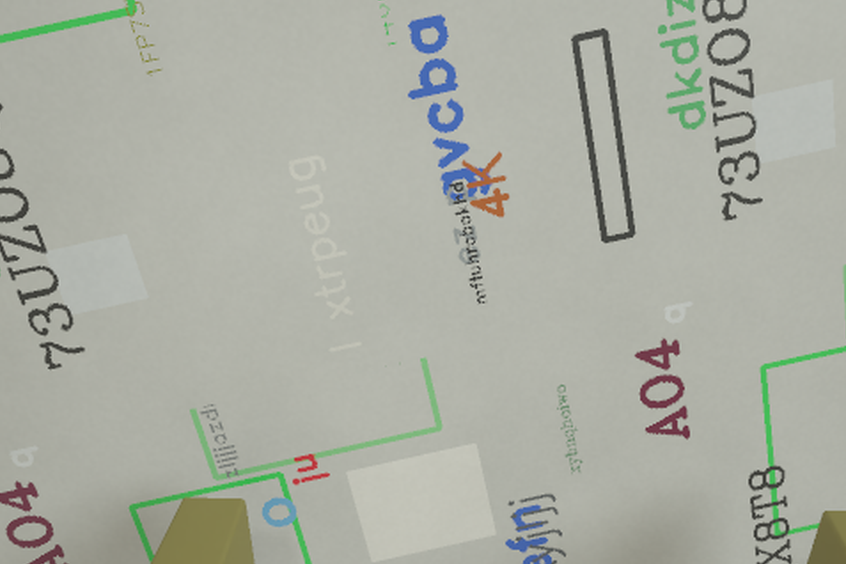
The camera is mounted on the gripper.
the sheet of paper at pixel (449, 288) alignment move from the gripper axis: Left 0.4 inches, up 1.1 inches
hand-cam up/down offset from the tool axis to the spot at pixel (62, 34): Up 2.4 inches
tool tip to the sheet of paper along axis: 0.8 inches
